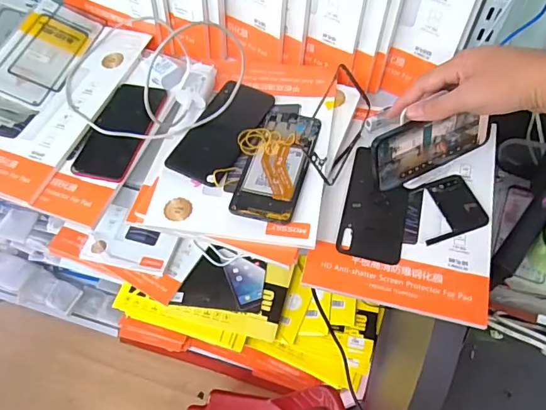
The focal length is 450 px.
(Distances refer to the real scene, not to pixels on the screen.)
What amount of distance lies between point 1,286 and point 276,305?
3.375 feet

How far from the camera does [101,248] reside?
940 mm

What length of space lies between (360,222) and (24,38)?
0.531m

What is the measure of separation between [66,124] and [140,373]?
3.474ft

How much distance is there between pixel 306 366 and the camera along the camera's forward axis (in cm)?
87.3

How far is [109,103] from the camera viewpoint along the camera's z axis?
61.5 centimetres

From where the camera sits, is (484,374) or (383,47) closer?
(383,47)

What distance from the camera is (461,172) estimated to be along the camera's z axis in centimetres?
55.6

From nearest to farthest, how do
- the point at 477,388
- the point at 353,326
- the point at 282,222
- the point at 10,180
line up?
1. the point at 282,222
2. the point at 10,180
3. the point at 477,388
4. the point at 353,326

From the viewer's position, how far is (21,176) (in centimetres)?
55.5

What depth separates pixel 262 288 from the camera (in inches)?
35.45

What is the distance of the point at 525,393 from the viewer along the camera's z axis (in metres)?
0.640

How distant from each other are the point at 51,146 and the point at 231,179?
24.2cm

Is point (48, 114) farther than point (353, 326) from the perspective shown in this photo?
No

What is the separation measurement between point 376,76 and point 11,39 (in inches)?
20.10

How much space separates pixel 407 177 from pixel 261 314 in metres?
0.465

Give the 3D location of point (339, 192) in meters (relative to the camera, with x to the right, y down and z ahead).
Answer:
(0.081, -0.015, 0.548)

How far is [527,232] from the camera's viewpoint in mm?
608

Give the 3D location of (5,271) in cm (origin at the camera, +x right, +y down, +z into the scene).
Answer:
(-84.8, 21.3, 144.5)

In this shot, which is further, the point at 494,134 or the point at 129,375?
the point at 129,375

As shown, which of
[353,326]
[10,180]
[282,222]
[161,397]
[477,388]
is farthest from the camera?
[161,397]

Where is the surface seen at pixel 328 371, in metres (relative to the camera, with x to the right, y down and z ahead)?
(0.104, 0.316, 0.860)

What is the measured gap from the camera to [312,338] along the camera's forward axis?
87.0cm
